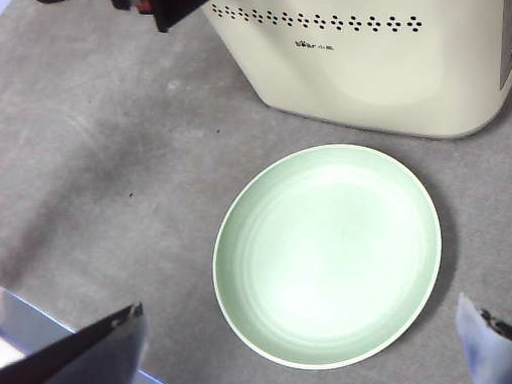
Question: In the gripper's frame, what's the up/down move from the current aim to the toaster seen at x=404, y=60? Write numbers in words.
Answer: seven centimetres up

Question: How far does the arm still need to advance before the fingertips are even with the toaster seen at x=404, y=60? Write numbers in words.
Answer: twenty-two centimetres

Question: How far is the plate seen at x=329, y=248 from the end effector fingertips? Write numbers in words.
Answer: twenty-seven centimetres

